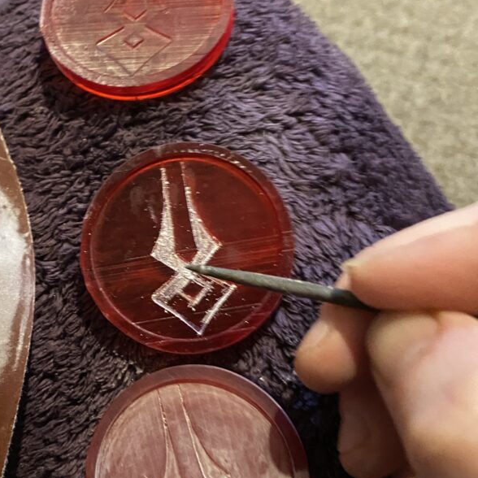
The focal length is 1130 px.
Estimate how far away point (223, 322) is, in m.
0.261
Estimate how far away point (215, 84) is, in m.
0.285
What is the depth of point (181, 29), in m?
0.286
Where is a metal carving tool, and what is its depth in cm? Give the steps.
Pixel: (284, 286)
Endpoints: (186, 265), (377, 310)
Size in the image = √((377 − 186)² + (310 − 265)²) = 196 px
Real size ≈ 3.9 cm
Depth = focal length × real size / size in the image = 1130 × 3.9 / 196 = 22.5 cm
